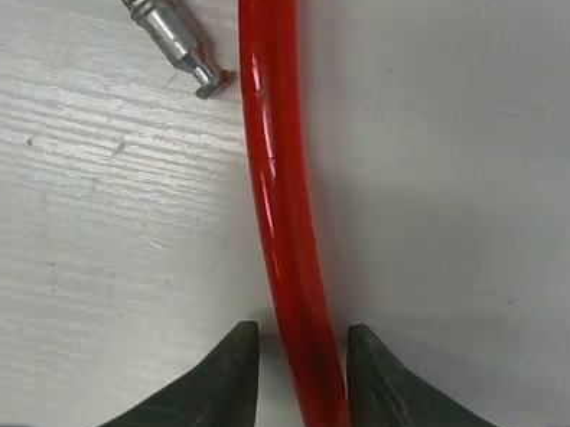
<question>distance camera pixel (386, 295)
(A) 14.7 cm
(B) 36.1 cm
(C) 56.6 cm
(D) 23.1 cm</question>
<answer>A</answer>
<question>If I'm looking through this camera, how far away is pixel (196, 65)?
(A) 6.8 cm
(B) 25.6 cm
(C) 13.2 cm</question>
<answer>C</answer>
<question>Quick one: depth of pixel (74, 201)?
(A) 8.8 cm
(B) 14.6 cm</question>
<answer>B</answer>
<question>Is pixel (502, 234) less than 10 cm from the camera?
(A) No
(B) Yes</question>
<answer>A</answer>
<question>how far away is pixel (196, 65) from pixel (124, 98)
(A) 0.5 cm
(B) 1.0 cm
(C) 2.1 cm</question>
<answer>C</answer>
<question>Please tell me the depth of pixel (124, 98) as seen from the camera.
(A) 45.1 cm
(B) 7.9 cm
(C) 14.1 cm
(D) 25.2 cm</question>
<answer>C</answer>
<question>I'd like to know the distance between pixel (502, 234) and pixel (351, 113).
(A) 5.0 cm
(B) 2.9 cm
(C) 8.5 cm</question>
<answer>A</answer>
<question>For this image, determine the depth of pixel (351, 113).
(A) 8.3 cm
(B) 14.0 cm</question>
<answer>B</answer>
